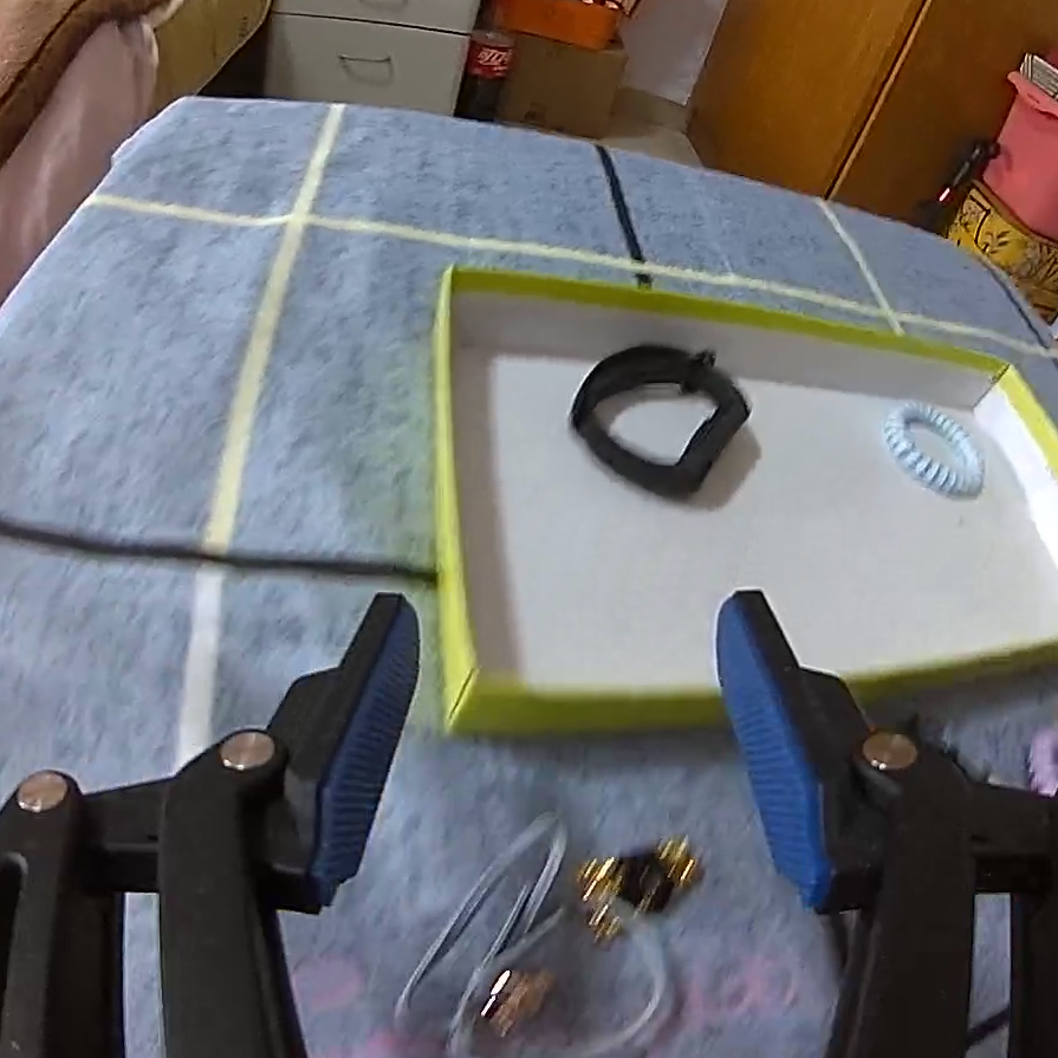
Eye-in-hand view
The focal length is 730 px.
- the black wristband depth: 10 inches
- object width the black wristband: 2 inches
